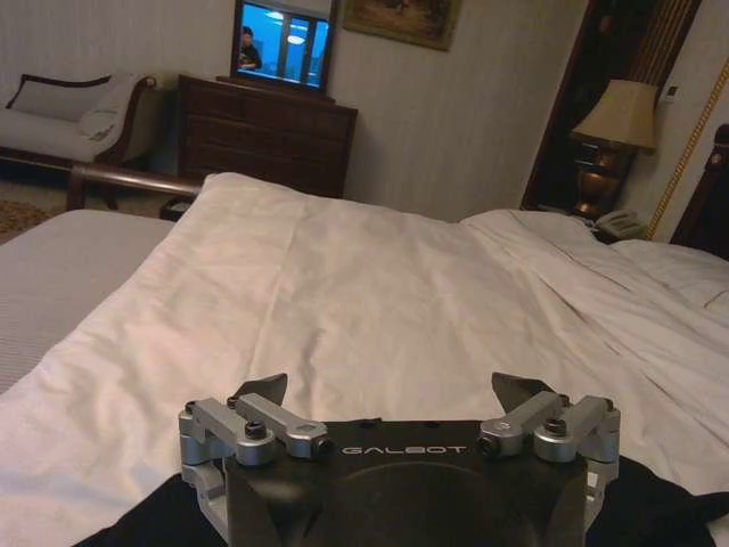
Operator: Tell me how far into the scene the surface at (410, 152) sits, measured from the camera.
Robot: ~3632 millimetres
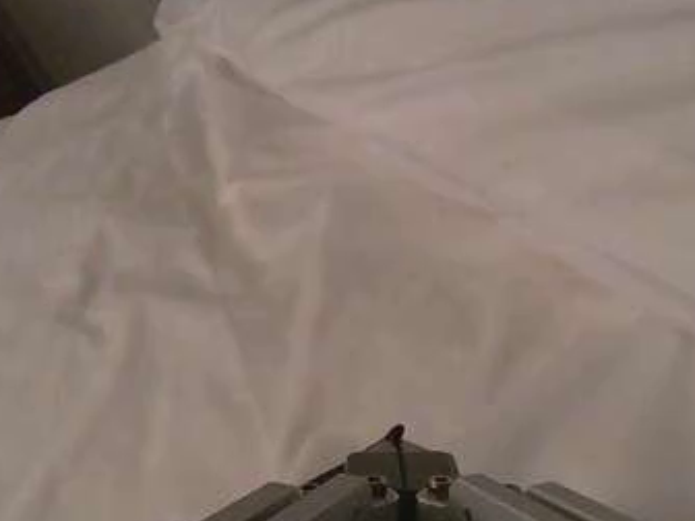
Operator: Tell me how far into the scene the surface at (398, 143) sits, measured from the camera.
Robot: ~501 millimetres
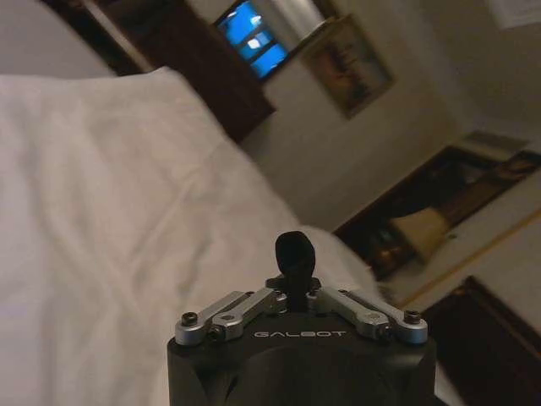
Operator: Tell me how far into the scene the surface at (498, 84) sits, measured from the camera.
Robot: ~2919 millimetres
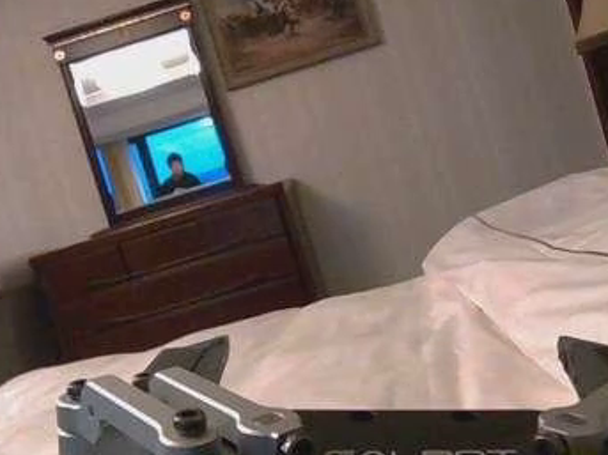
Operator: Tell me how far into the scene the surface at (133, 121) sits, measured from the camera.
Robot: ~3491 millimetres
